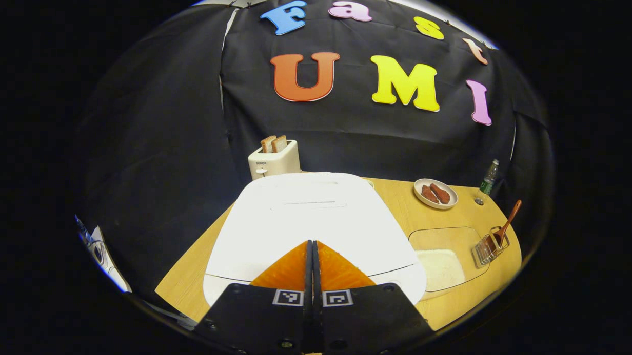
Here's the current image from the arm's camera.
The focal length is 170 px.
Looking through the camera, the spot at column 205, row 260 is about 10.6 in away.
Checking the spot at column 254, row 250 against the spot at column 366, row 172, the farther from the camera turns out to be the spot at column 366, row 172.
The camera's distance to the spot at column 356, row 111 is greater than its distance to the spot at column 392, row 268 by 20.9 in.
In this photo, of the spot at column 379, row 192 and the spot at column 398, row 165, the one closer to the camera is the spot at column 379, row 192.
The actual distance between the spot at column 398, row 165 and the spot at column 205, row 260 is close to 33.9 in.
